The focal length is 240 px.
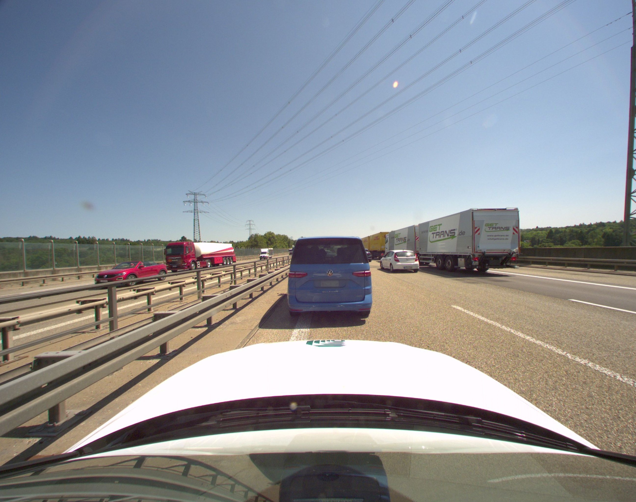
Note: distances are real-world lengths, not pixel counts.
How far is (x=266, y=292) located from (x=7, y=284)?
23274 millimetres

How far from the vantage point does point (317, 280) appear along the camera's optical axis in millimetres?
4852

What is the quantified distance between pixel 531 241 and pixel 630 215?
31903 mm

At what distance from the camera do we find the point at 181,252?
27094 millimetres

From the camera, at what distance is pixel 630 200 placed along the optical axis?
96.3 ft

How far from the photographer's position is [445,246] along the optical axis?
15.9 meters

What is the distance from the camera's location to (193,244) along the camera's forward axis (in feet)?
91.3

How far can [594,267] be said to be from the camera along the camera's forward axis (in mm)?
14773

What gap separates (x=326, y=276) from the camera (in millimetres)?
4920

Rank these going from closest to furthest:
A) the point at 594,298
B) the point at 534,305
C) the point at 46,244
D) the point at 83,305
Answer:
the point at 83,305 < the point at 534,305 < the point at 594,298 < the point at 46,244

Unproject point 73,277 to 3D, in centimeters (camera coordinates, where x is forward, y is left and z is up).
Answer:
(2229, 2332, -260)

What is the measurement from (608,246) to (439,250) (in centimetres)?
922

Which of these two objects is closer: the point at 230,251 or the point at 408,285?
the point at 408,285

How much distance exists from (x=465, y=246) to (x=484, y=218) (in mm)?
1781

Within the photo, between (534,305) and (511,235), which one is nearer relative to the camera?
(534,305)

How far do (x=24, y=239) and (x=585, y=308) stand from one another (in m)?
32.8

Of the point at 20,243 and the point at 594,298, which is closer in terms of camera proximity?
the point at 594,298

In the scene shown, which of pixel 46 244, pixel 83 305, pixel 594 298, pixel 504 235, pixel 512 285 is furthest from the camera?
pixel 46 244

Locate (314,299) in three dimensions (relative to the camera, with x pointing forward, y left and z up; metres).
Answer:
(4.92, 0.17, -1.01)

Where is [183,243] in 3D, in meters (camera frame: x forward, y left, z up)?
(27.43, 16.01, 0.74)

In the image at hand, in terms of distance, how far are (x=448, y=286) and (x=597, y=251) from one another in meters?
13.2

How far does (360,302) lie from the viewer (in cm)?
485

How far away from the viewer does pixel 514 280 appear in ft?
35.4
